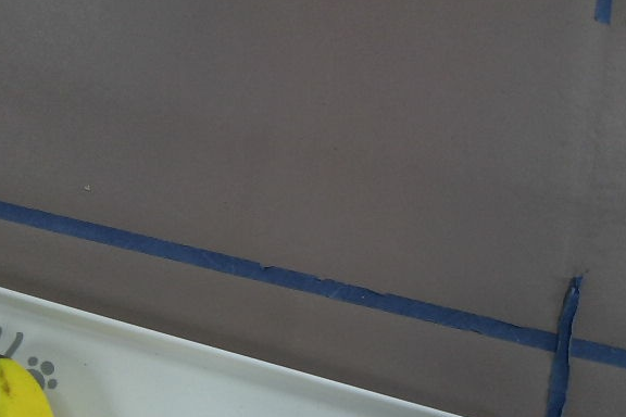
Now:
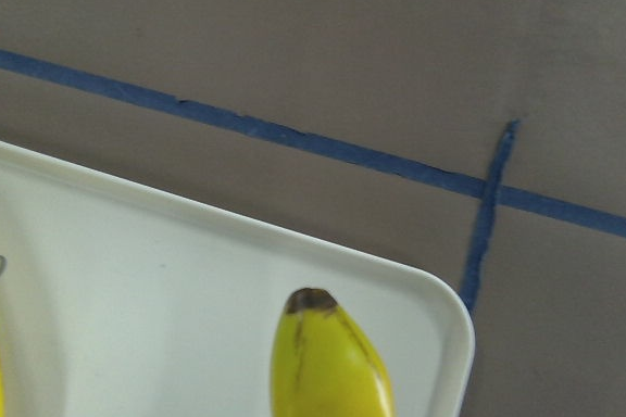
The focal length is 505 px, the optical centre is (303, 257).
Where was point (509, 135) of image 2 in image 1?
[574, 290]
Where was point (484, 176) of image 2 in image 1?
[555, 330]
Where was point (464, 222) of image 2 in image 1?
[541, 376]
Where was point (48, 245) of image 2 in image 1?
[135, 415]
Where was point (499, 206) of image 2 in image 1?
[572, 359]
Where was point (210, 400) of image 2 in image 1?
out of view
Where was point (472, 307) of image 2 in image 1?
out of view
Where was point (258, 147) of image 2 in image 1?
[338, 308]
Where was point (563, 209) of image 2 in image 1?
out of view
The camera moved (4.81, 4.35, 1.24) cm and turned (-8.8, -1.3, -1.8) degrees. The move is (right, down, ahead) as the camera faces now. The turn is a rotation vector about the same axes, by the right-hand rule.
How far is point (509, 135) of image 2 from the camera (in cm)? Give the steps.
Same point in image 1: (574, 290)
Lens distortion: small
Corrected for the turn = (574, 290) rotated by (8.8, 1.3, 1.8) degrees = (589, 221)
Parallax in y = 221 - 135 = 86 px
Pixels from centre = 221 - 257 = -36 px
Depth = (focal length * move down - pixels from centre * move ahead) / parallax = (505 * 4.35 - (-36) * 1.24) / 86 = (2196.75 - (-44.64)) / 86 = 2241.39 / 86 = 26.1 cm
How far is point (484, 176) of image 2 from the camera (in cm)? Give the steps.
Same point in image 1: (555, 330)
Lens distortion: small
Corrected for the turn = (555, 330) rotated by (8.8, 1.3, 1.8) degrees = (565, 260)
Parallax in y = 260 - 176 = 84 px
Pixels from centre = 260 - 257 = 3 px
Depth = (focal length * move down - pixels from centre * move ahead) / parallax = (505 * 4.35 - 3 * 1.24) / 84 = (2196.75 - 3.72) / 84 = 2193.03 / 84 = 26.1 cm
